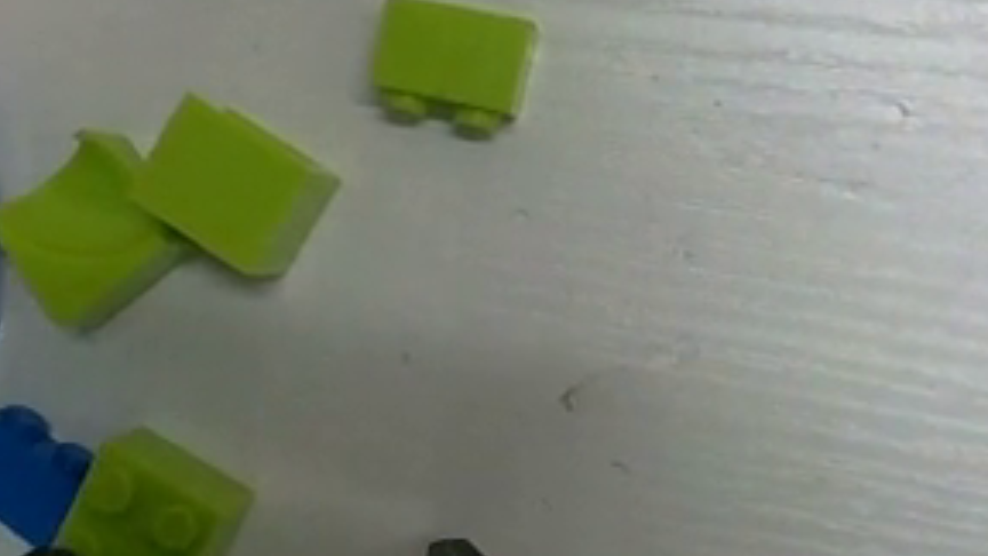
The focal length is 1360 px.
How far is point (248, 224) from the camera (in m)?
0.14
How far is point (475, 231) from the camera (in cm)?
15.0
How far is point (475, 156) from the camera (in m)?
0.15
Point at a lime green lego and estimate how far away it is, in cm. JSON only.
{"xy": [159, 516], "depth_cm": 15.1}
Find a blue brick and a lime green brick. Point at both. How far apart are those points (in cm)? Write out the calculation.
Blue brick: pixel (12, 471), depth ≈ 15.9 cm
Lime green brick: pixel (90, 252), depth ≈ 14.9 cm
Difference in the image plane ≈ 2.7 cm
Depth difference = 15.9 − 14.9 = 1.0 cm
Distance = √(difference in the image plane² + depth difference²) = √(2.7² + 1.0²) = 2.9 cm
